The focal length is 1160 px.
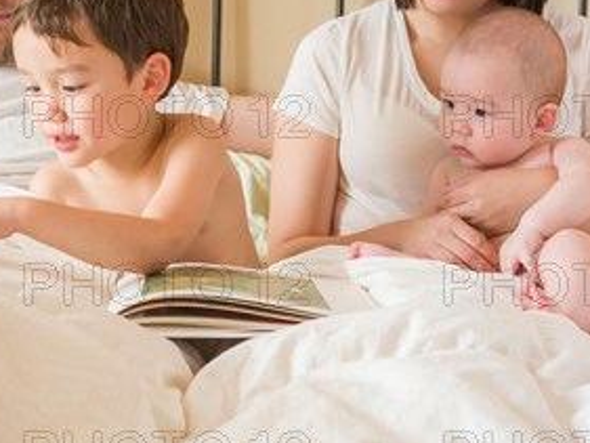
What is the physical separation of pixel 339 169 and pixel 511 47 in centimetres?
32

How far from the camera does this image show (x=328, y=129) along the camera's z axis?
1.61m

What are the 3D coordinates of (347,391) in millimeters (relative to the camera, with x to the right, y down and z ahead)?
(38, 123, 851)

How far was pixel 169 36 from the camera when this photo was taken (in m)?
1.47

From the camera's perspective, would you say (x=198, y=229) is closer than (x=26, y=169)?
Yes

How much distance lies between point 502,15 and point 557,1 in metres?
0.75

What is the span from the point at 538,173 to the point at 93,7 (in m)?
0.58

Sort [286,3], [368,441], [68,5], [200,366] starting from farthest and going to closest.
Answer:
[286,3], [68,5], [200,366], [368,441]

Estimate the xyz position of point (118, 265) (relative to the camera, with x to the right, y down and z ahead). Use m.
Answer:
(-0.20, 0.05, 1.30)

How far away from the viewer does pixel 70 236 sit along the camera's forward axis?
127cm

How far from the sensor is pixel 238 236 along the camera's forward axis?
153 centimetres

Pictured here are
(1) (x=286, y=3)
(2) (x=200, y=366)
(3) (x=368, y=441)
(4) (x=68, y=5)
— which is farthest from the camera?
(1) (x=286, y=3)

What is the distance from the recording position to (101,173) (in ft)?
4.86

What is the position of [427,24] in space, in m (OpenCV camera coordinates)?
(0.18, -0.28, 1.63)

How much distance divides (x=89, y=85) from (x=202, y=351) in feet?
1.41

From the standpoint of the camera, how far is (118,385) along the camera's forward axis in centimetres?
85

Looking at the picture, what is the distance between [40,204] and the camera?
50.1 inches

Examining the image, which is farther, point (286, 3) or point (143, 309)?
point (286, 3)

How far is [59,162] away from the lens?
1.51 m

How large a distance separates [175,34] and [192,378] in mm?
626

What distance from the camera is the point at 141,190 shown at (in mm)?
1466

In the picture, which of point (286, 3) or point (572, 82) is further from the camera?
point (286, 3)

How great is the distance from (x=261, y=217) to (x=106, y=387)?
103cm
